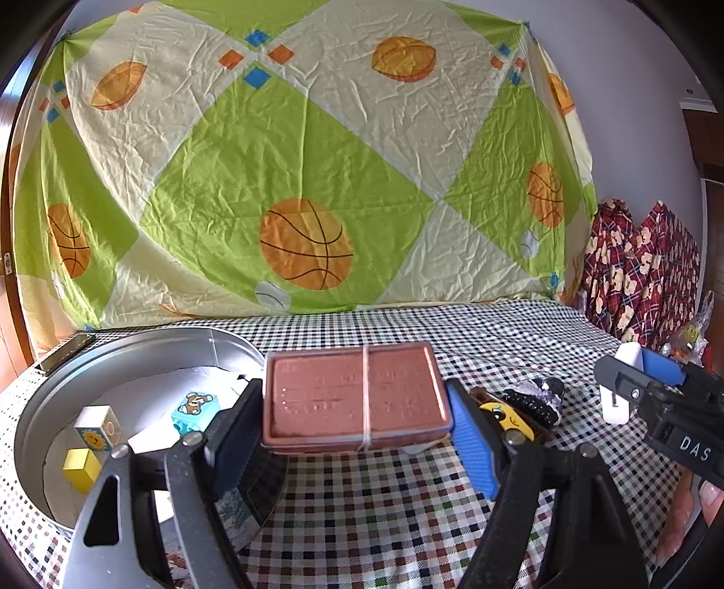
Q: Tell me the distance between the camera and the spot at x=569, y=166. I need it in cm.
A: It's roughly 49.4cm from the lens.
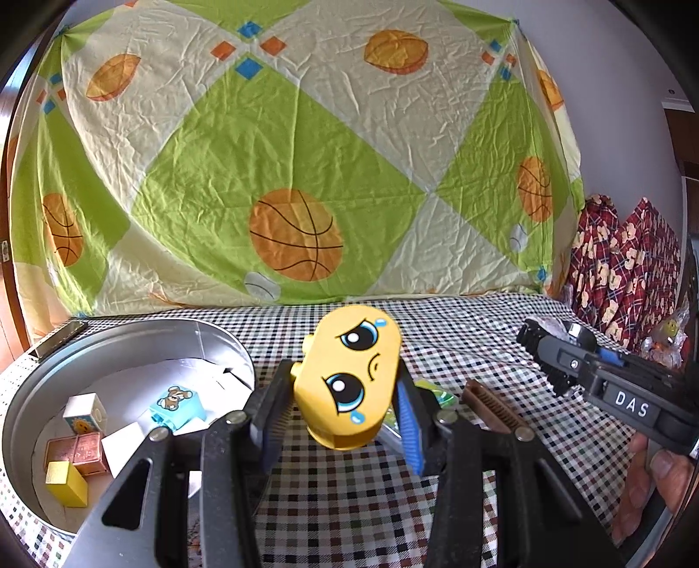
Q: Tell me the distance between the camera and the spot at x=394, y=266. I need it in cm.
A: It's roughly 48.0cm from the lens.
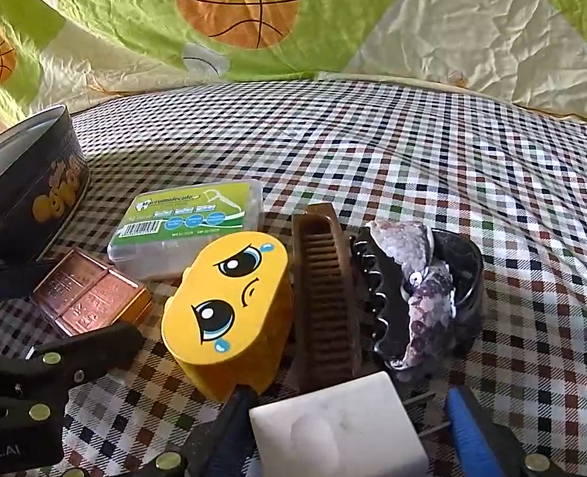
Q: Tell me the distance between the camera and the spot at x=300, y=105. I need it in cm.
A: It's roughly 34.4cm from the lens.
